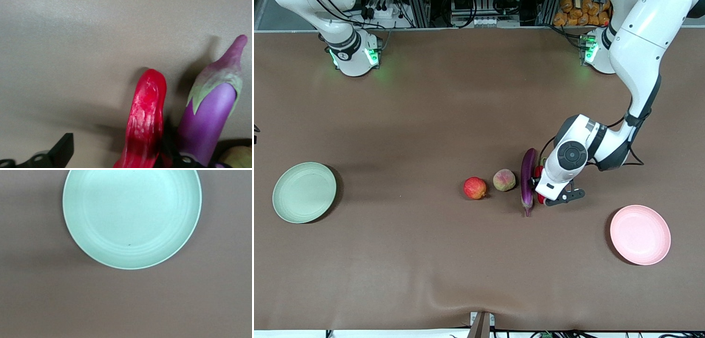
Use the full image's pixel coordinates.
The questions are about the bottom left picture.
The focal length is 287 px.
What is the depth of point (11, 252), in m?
0.528
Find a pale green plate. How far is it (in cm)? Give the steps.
Pixel: (132, 200)
Edges: (62, 199), (202, 199)
Apparent size = 202 − 62 = 140 px
Physical size ≈ 22.7 cm
Depth = focal length × physical size ÷ apparent size = 287 × 22.7 ÷ 140 = 46.5 cm
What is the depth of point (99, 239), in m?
0.503
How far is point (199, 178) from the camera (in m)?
0.465
